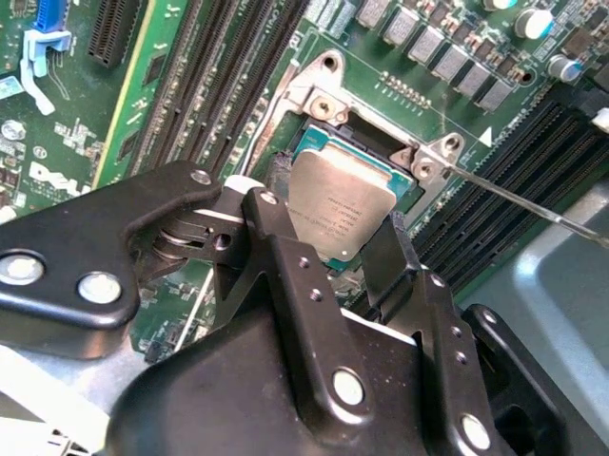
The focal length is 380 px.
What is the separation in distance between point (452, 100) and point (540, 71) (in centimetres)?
3.0

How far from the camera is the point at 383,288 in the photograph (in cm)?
12.8

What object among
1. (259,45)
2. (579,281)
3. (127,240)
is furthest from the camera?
(579,281)

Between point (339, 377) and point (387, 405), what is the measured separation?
16mm

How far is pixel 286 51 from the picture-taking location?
12.7 centimetres

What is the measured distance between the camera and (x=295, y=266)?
8.0 cm

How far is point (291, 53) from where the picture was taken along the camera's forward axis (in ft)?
0.42

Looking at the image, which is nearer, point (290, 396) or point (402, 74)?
point (290, 396)

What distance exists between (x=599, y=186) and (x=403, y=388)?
0.453 ft

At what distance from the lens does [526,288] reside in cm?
16.5

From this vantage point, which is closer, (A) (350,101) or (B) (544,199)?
(A) (350,101)

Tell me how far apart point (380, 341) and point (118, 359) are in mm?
54

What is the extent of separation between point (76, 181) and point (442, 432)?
0.16 m

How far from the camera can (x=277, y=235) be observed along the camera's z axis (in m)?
0.09

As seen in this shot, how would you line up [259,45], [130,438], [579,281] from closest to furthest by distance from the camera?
[130,438] < [259,45] < [579,281]

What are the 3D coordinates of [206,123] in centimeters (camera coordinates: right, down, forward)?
(-3.6, -3.7, 13.7)

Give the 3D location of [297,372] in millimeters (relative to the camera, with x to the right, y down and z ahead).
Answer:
(-1, 24, 62)

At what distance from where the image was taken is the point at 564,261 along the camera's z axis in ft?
0.52

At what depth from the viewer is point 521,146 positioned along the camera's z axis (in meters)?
0.14

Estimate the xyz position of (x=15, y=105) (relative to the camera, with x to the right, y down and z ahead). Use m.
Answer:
(-0.108, -0.045, 0.139)

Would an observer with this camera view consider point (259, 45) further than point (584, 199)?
No

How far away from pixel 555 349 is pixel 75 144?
0.664 feet

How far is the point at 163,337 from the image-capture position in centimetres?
21.1
